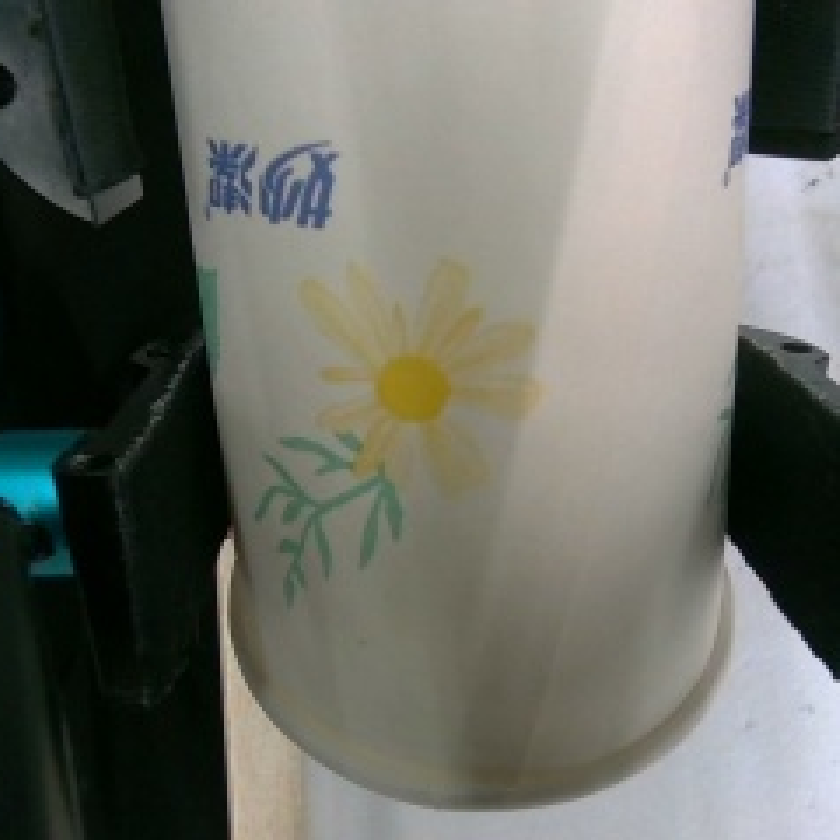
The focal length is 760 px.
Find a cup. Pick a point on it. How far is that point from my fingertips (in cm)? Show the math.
Where the fingertips would meet: pixel (469, 463), depth: about 11.2 cm
Cup: pixel (463, 162), depth: about 6.6 cm
Forward = object depth - fingertip depth = 6.6 - 11.2 = -4.6 cm
Right of the fingertips: about -0.4 cm
Down from the fingertips: about -2.9 cm
Distance = sqrt(forward^2 + right^2 + down^2) = sqrt((-4.6)^2 + (-0.4)^2 + (-2.9)^2) = 5.5 cm
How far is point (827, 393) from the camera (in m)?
0.083
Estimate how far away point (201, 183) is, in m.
0.080
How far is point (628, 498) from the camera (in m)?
0.079
